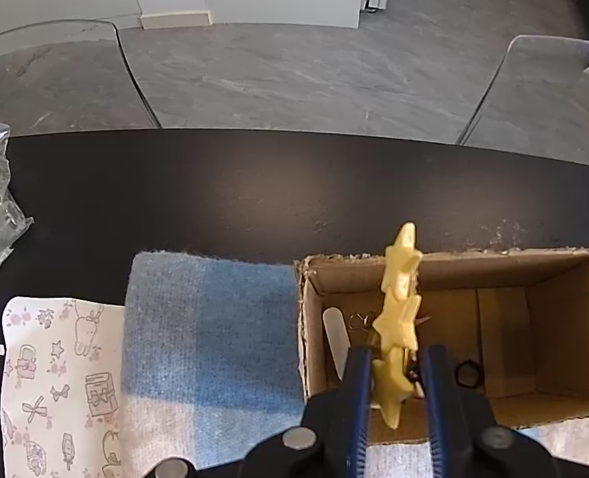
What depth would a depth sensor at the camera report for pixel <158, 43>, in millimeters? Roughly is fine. Approx. 1515 mm
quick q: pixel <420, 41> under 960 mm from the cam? Nope
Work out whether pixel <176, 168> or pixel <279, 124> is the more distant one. Pixel <279, 124>
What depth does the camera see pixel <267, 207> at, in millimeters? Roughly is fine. Approx. 422 mm
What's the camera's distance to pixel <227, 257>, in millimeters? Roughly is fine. Approx. 408 mm
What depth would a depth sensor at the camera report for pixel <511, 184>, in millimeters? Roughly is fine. Approx. 408 mm
